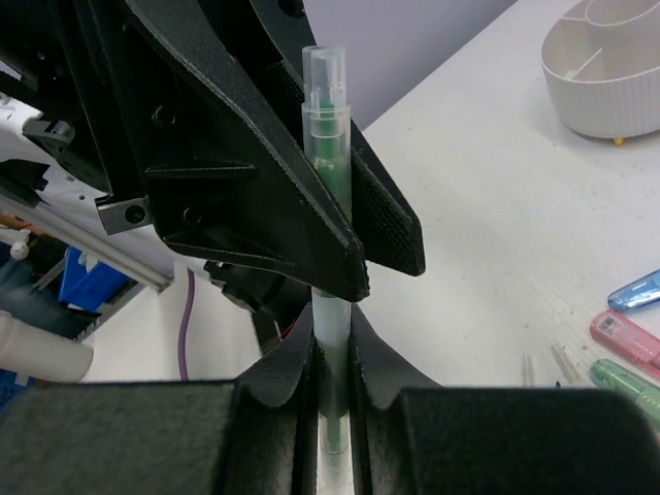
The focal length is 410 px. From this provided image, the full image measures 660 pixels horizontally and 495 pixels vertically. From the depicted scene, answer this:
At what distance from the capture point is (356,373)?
0.083 meters

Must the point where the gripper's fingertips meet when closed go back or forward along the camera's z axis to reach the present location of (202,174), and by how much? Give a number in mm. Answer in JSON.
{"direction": "back", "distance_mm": 42}

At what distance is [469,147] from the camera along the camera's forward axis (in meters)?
0.536

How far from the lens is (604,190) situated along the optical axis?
404mm

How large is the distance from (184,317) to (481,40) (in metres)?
0.664

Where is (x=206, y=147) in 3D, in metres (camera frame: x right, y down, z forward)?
(-0.036, -0.029, 0.111)

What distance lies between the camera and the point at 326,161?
84mm

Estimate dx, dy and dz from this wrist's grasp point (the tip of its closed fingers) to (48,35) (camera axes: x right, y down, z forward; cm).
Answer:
(-12.0, -10.9, 1.9)

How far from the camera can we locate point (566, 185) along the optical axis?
430 millimetres

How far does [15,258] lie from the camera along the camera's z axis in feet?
4.060

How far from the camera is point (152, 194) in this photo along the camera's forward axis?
0.118 m

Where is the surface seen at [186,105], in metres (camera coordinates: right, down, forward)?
(-0.043, -0.042, 0.114)

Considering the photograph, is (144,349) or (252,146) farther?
(144,349)

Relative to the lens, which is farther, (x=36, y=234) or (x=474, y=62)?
(x=36, y=234)

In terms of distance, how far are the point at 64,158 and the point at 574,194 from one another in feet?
1.463

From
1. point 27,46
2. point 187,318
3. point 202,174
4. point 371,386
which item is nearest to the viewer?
point 371,386

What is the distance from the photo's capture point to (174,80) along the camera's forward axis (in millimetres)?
113

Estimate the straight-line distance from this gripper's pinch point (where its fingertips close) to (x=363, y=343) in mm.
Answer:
49

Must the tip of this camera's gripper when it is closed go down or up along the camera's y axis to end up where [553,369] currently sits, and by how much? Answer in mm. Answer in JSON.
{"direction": "down", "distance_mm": 83}

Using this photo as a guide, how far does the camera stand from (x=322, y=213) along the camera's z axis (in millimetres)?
79

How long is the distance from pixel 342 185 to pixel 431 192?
1.540ft

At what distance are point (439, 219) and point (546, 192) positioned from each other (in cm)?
12.1

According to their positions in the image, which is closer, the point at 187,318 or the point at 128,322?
the point at 187,318

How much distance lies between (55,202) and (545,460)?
1.628 ft

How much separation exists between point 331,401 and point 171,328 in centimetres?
65.9

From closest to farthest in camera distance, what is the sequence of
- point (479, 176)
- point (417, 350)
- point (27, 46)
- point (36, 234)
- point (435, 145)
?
point (27, 46), point (417, 350), point (479, 176), point (435, 145), point (36, 234)

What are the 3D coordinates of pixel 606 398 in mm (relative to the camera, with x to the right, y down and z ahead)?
(22, 12, 34)
